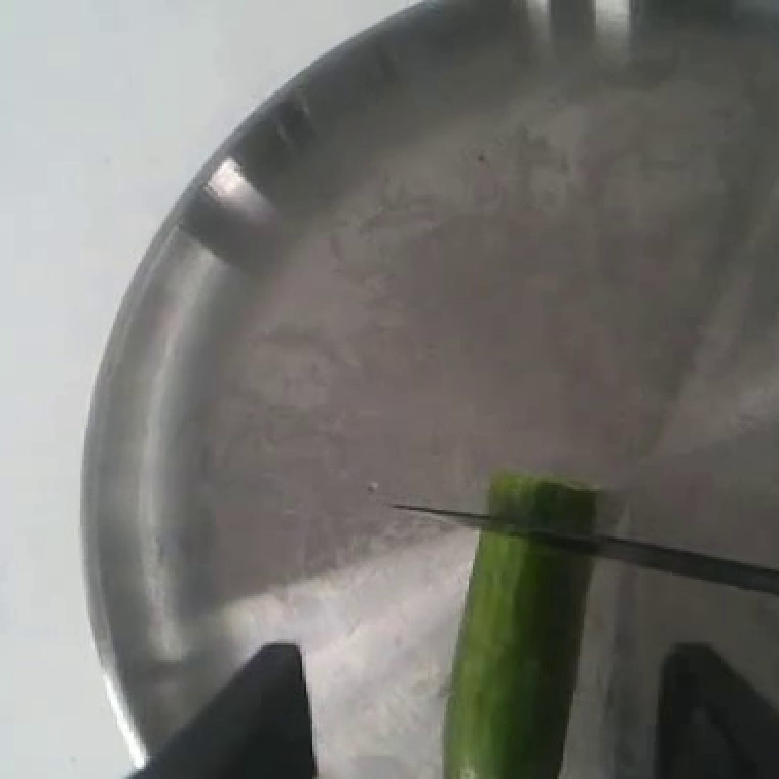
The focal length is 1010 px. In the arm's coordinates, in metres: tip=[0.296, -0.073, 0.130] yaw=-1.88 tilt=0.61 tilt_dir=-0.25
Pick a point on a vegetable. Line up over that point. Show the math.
Vegetable: pixel (516, 656)
Where the gripper would land: (497, 715)
Gap right in the picture ~ 0.004 m
Gap up in the picture ~ 0.012 m
Picture right, in the arm's axes = (cos(yaw), sin(yaw)) = (cos(-1.88), sin(-1.88)) = (-0.304, -0.953)
Picture up, in the arm's axes = (-sin(yaw), cos(yaw)) = (0.953, -0.304)
Move = gap right * picture right + gap up * picture up = 0.004 * (-0.304, -0.953) + 0.012 * (0.953, -0.304) = (0.010, -0.007) m
Goal = tip + move = (0.296, -0.073) + (0.010, -0.007) = (0.306, -0.080) m
Distance to move = sqrt(0.010**2 + (-0.007)**2) = 0.012 m
Lined up to begin with (within 0.02 m)? 0.012 < 0.02, so yes
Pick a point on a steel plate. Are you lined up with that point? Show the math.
Steel plate: pixel (432, 266)
Where the gripper would land: (497, 715)
Gap right in the picture ~ -0.017 m
Gap up in the picture ~ 0.112 m
Picture right, in the arm's axes = (cos(yaw), sin(yaw)) = (cos(-1.88), sin(-1.88)) = (-0.304, -0.953)
Picture up, in the arm's axes = (-sin(yaw), cos(yaw)) = (0.953, -0.304)
Move = gap right * picture right + gap up * picture up = -0.017 * (-0.304, -0.953) + 0.112 * (0.953, -0.304) = (0.112, -0.018) m
Goal = tip + move = (0.296, -0.073) + (0.112, -0.018) = (0.408, -0.091) m
Distance to move = sqrt(0.112**2 + (-0.018)**2) = 0.113 m
Lined up (within 0.02 m)? 0.113 >= 0.02, so no
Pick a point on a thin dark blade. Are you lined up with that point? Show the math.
Thin dark blade: pixel (743, 576)
Where the gripper would land: (497, 715)
Gap right in the picture ~ 0.057 m
Gap up in the picture ~ 0.032 m
Picture right, in the arm's axes = (cos(yaw), sin(yaw)) = (cos(-1.88), sin(-1.88)) = (-0.304, -0.953)
Picture up, in the arm's axes = (-sin(yaw), cos(yaw)) = (0.953, -0.304)
Move = gap right * picture right + gap up * picture up = 0.057 * (-0.304, -0.953) + 0.032 * (0.953, -0.304) = (0.013, -0.064) m
Goal = tip + move = (0.296, -0.073) + (0.013, -0.064) = (0.309, -0.137) m
Distance to move = sqrt(0.013**2 + (-0.064)**2) = 0.065 m
Lined up (within 0.02 m)? 0.065 >= 0.02, so no
